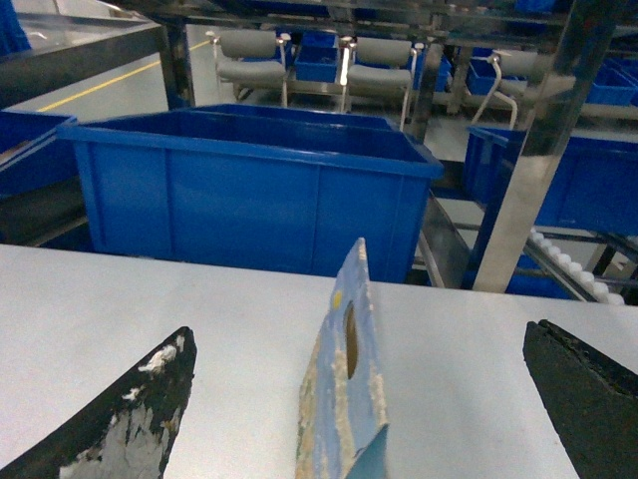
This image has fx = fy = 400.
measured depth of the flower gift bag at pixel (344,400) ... 19.1 cm
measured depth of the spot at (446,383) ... 35.0 cm
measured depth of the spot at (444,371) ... 36.0 cm
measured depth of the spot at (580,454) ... 8.6 cm
